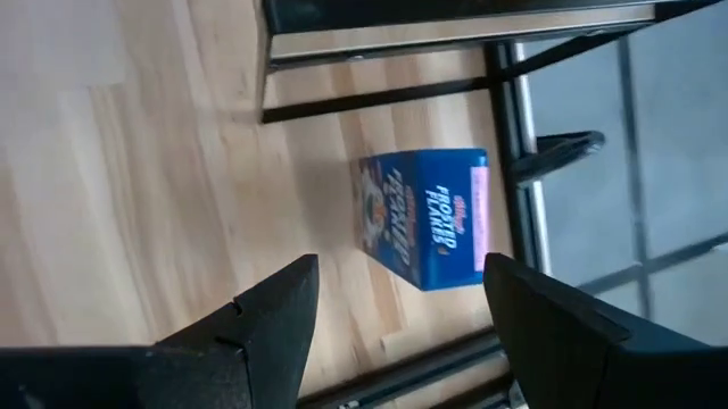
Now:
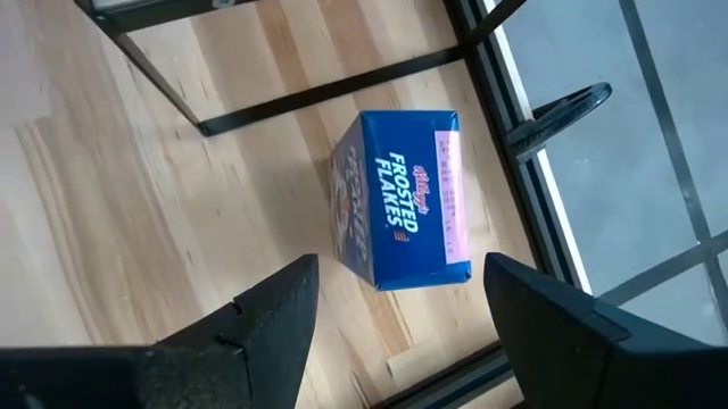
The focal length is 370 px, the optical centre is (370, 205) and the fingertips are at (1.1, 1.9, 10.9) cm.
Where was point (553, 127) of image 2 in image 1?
[554, 165]
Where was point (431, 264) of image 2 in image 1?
[464, 272]
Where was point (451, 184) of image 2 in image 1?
[480, 209]
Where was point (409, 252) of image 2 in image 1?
[449, 263]
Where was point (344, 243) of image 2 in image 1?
[375, 241]
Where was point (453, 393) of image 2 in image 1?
[431, 371]
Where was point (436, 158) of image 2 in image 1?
[470, 189]
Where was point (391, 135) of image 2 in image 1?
[438, 171]
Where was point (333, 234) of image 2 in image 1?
[358, 228]
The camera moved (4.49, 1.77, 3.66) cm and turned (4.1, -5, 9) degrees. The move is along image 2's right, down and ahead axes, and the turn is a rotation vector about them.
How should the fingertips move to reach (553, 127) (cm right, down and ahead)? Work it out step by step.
Match in image 1: (554, 165)
Lens distortion: small
With the camera's turn undone = (554, 165) rotated by (-4.1, 5, -9) degrees = (587, 158)
Shift in x = 587 - 553 = 34 px
Pixels from centre = 587 - 370 = 217 px
Depth = (focal length * move right - pixels from centre * move ahead) / shift = (370 * 4.49 - 217 * 3.66) / 34 = (1661.3 - 794.22) / 34 = 867.08 / 34 = 25.5 cm
Right of the camera = (x - centre x) * depth / focal length = (553 - 370) * 25.5 / 370 = 12.6 cm
Down from the camera = (y - centre y) * depth / focal length = (127 - 205) * 25.5 / 370 = -5.4 cm
Offset = (right, down, depth) - fingertips = (12.6, -5.4, 25.5) - (1.1, 1.9, 10.9) = (11.5, -7.3, 14.6) cm
Is that point where the fingertips would close? no
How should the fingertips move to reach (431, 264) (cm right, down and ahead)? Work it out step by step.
Match in image 1: (464, 272)
Lens distortion: small
With the camera's turn undone = (464, 272) rotated by (-4.1, 5, -9) degrees = (513, 283)
Shift in x = 513 - 431 = 82 px
Pixels from centre = 513 - 370 = 143 px
Depth = (focal length * move right - pixels from centre * move ahead) / shift = (370 * 4.49 - 143 * 3.66) / 82 = (1661.3 - 523.38) / 82 = 1137.92 / 82 = 13.9 cm
Right of the camera = (x - centre x) * depth / focal length = (431 - 370) * 13.9 / 370 = 2.3 cm
Down from the camera = (y - centre y) * depth / focal length = (264 - 205) * 13.9 / 370 = 2.2 cm
Offset = (right, down, depth) - fingertips = (2.3, 2.2, 13.9) - (1.1, 1.9, 10.9) = (1.2, 0.3, 3.0) cm
Is that point where the fingertips would close? no
